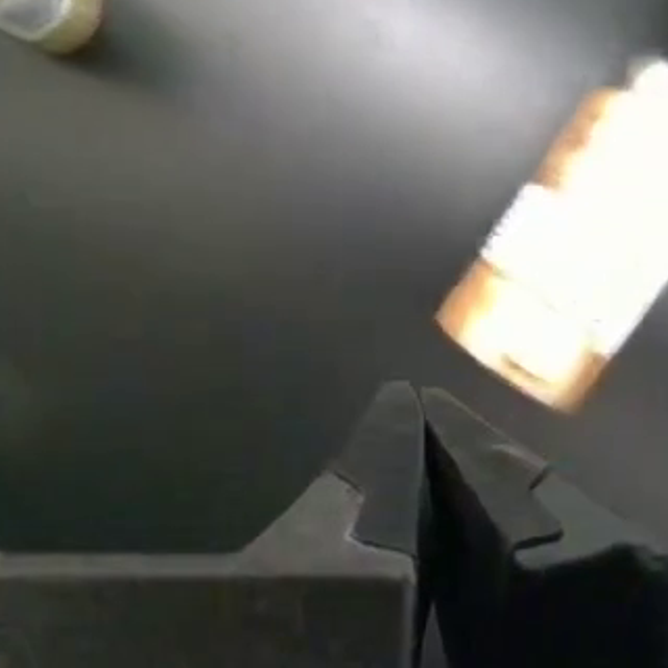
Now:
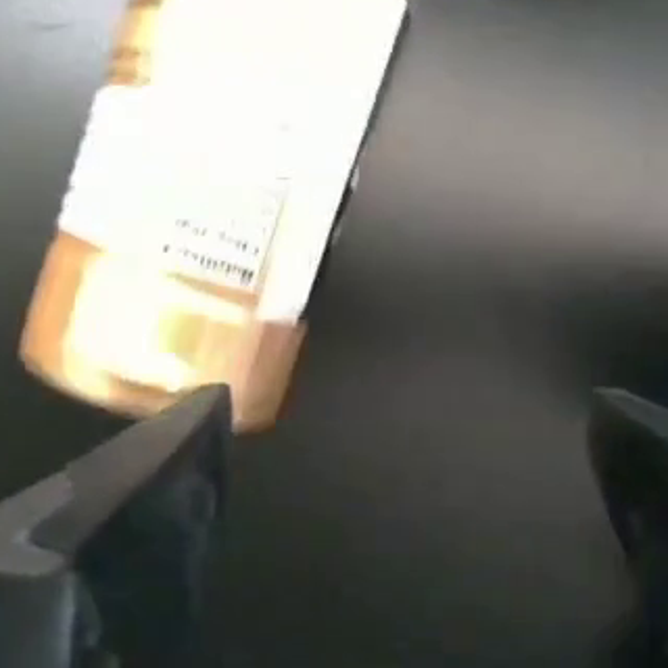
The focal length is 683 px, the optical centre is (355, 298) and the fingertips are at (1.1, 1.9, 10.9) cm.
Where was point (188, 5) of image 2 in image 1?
[603, 157]
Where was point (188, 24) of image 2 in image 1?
[599, 167]
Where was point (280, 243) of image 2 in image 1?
[615, 308]
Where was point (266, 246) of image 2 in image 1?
[610, 309]
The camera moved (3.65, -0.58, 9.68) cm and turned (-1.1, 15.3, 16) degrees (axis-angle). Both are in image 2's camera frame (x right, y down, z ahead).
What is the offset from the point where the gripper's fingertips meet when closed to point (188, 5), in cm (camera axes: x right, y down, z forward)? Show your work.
Match in image 1: (603, 157)
Lens distortion: small
Corrected for the turn = (603, 157) rotated by (1.1, -15.3, -16) degrees = (366, 115)
Shift in x = 366 - 188 = 178 px
Pixels from centre = 366 - 355 = 11 px
Depth = (focal length * move right - pixels from centre * move ahead) / shift = (683 * 3.65 - 11 * 9.68) / 178 = (2492.95 - 106.48) / 178 = 2386.47 / 178 = 13.4 cm
Right of the camera = (x - centre x) * depth / focal length = (188 - 355) * 13.4 / 683 = -3.3 cm
Down from the camera = (y - centre y) * depth / focal length = (5 - 298) * 13.4 / 683 = -5.7 cm
Offset = (right, down, depth) - fingertips = (-3.3, -5.7, 13.4) - (1.1, 1.9, 10.9) = (-4.4, -7.6, 2.5) cm
If I closed now, would that point be between the fingertips? no
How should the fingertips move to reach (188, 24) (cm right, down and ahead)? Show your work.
Match in image 1: (599, 167)
Lens distortion: small
Corrected for the turn = (599, 167) rotated by (1.1, -15.3, -16) degrees = (366, 125)
Shift in x = 366 - 188 = 178 px
Pixels from centre = 366 - 355 = 11 px
Depth = (focal length * move right - pixels from centre * move ahead) / shift = (683 * 3.65 - 11 * 9.68) / 178 = (2492.95 - 106.48) / 178 = 2386.47 / 178 = 13.4 cm
Right of the camera = (x - centre x) * depth / focal length = (188 - 355) * 13.4 / 683 = -3.3 cm
Down from the camera = (y - centre y) * depth / focal length = (24 - 298) * 13.4 / 683 = -5.4 cm
Offset = (right, down, depth) - fingertips = (-3.3, -5.4, 13.4) - (1.1, 1.9, 10.9) = (-4.4, -7.3, 2.5) cm
If I closed now, would that point be between the fingertips? no
